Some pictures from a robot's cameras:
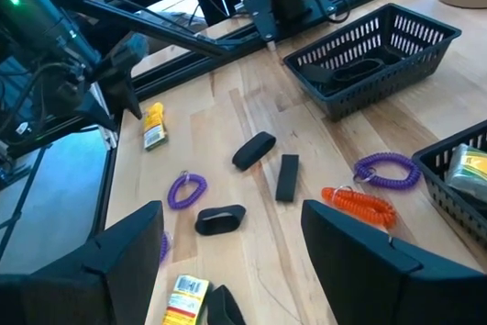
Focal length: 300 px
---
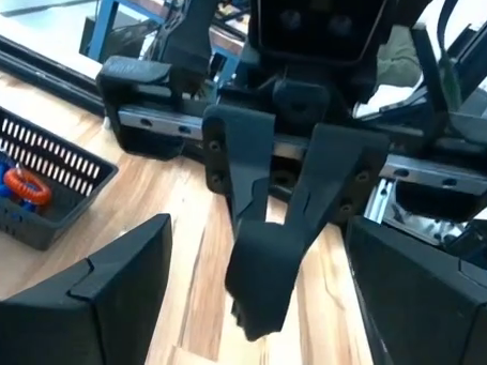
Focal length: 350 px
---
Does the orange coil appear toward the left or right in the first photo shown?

right

